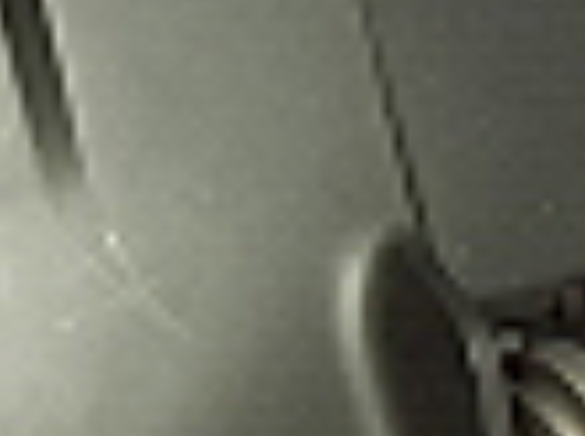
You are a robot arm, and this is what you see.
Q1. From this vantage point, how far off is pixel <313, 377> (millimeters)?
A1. 363

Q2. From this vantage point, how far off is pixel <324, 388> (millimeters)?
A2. 363

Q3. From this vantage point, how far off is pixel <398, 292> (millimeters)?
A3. 369

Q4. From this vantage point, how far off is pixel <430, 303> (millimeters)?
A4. 358

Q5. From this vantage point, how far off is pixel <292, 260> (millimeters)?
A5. 370

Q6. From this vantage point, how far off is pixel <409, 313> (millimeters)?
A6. 363

